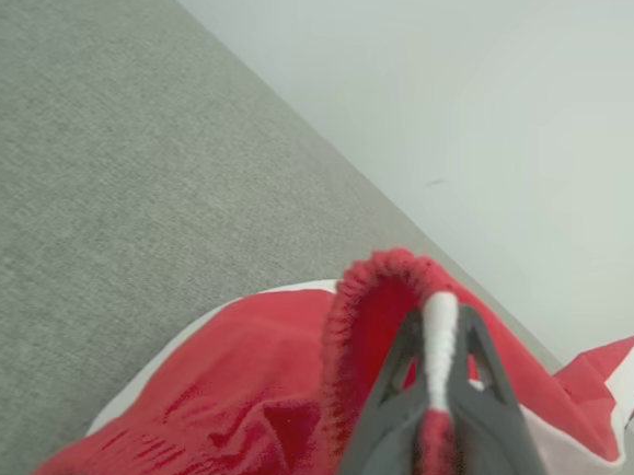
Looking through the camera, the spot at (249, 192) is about 29.7 cm away.
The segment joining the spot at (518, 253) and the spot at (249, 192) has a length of 46.7 cm.
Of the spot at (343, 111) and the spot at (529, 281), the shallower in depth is the spot at (343, 111).
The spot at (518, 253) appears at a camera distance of 65.8 cm.
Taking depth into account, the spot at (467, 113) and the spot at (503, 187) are 10.2 cm apart.
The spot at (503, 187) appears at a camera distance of 61.5 cm.
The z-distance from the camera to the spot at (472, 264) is 67.2 cm.
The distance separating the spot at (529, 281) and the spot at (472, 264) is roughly 8.8 cm.
